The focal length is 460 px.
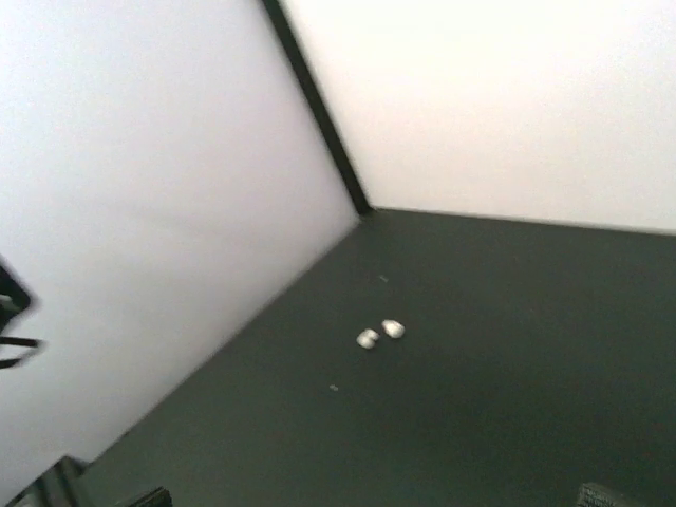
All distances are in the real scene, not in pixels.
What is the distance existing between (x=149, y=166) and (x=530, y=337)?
626 millimetres

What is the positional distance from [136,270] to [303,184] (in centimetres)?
36.3

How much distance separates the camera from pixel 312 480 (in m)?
0.512

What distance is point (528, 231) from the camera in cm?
71.5

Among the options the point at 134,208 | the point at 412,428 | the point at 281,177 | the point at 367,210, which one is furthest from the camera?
the point at 367,210

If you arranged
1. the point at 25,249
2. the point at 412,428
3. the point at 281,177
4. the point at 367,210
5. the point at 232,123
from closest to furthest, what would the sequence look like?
1. the point at 412,428
2. the point at 25,249
3. the point at 232,123
4. the point at 281,177
5. the point at 367,210

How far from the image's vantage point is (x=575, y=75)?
1.828 feet

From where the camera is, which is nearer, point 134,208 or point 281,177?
point 134,208

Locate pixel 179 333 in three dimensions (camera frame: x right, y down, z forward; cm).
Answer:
(-27.7, 14.0, 81.7)

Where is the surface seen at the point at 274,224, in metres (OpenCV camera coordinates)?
(-0.124, -0.058, 0.914)

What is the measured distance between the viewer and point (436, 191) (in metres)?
0.862

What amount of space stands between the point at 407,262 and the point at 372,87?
0.318m

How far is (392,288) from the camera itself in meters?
0.741

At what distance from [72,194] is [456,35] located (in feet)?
1.977

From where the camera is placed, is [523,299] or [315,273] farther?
[315,273]

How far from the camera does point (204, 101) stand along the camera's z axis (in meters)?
0.797

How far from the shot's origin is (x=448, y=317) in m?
0.631

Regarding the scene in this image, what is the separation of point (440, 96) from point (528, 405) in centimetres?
48.1

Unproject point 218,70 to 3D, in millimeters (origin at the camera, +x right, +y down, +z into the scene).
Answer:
(-207, -319, 806)

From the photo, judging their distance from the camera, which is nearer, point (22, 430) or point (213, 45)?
point (22, 430)

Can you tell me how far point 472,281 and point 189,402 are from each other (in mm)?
472

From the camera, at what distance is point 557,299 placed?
57.4cm

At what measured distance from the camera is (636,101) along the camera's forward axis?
1.725 ft
